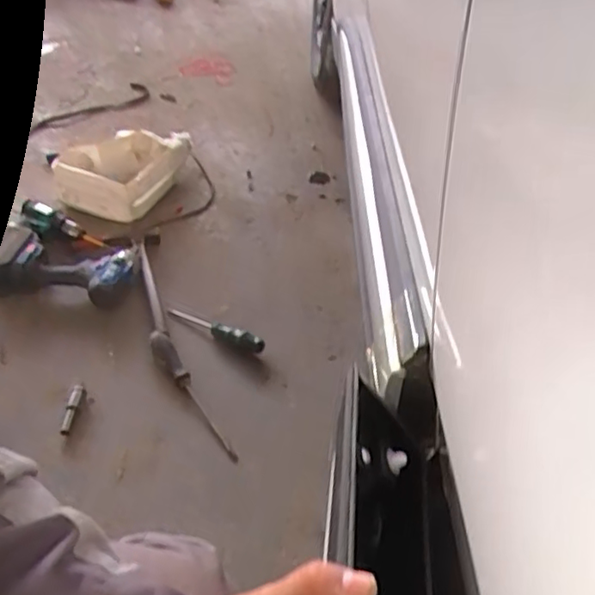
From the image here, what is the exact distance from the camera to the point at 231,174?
137.9cm

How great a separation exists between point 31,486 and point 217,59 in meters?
1.653

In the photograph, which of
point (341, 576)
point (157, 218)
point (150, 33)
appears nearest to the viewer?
point (341, 576)

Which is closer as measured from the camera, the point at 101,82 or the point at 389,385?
the point at 389,385

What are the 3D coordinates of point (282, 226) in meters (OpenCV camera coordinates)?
(-0.031, -0.148, 1.267)

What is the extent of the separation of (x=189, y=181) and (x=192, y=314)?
0.428 meters

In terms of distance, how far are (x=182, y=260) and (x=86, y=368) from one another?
290 mm

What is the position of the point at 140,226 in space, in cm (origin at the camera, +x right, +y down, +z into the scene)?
(-31.2, -14.1, 121.0)

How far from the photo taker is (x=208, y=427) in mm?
888

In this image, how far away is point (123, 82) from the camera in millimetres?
1708

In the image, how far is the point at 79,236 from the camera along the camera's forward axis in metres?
1.161

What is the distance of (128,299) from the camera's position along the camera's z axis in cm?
105.1

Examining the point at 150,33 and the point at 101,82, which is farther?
the point at 150,33

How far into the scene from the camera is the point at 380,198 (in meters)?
0.571

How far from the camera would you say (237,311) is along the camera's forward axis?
3.483 feet

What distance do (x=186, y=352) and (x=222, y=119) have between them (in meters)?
0.803

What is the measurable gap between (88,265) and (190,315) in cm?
20.1

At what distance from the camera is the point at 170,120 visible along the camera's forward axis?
1.605 metres

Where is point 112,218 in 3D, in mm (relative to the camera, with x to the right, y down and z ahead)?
(-372, -158, 1223)

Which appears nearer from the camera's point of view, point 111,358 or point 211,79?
point 111,358

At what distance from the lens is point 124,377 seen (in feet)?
3.095

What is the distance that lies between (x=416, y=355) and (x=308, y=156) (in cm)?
113.7

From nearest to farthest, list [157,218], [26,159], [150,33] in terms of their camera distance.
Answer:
1. [157,218]
2. [26,159]
3. [150,33]
